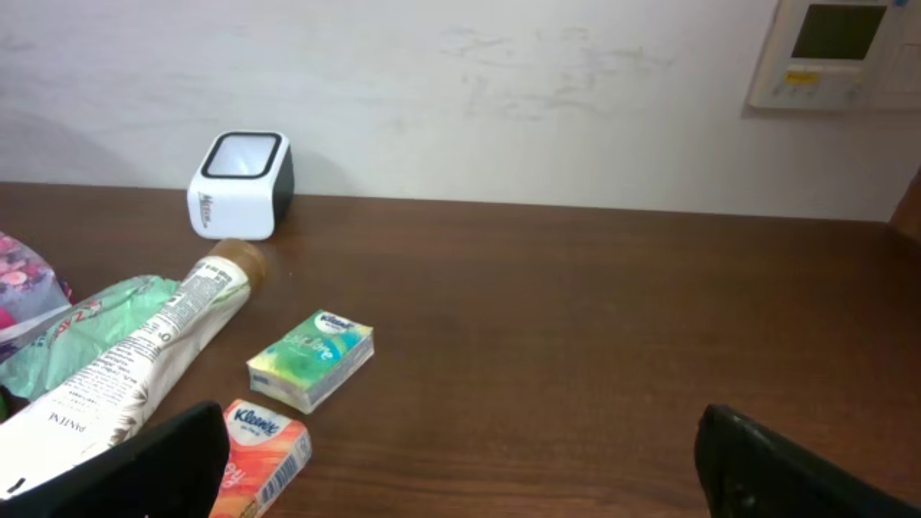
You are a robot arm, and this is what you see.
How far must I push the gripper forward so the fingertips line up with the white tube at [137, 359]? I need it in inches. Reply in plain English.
The remaining forward travel before the fingers are even with the white tube at [137, 359] is 6 inches.
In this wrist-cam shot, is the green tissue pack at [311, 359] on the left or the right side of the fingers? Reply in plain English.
Relative to the gripper, the green tissue pack at [311, 359] is on the left.
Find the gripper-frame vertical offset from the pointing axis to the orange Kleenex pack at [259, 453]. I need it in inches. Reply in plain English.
The TCP, moving up or down in the tool frame to center on the orange Kleenex pack at [259, 453], needs to go 5 inches down.
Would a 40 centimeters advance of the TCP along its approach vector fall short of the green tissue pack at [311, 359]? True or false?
false
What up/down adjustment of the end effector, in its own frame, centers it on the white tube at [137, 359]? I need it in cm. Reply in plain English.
The up/down move of the end effector in its own frame that lines it up with the white tube at [137, 359] is 11 centimeters down.
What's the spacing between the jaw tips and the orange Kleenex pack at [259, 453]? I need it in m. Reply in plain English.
The orange Kleenex pack at [259, 453] sits 0.21 meters from the gripper's fingertips.
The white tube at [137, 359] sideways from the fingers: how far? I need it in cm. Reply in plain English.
The lateral offset of the white tube at [137, 359] from the gripper fingertips is 20 centimeters to the left.
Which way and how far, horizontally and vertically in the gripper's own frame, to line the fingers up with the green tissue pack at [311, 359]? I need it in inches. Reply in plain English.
To line the gripper up with the green tissue pack at [311, 359] in its own frame, it should move 4 inches to the left and 5 inches down.
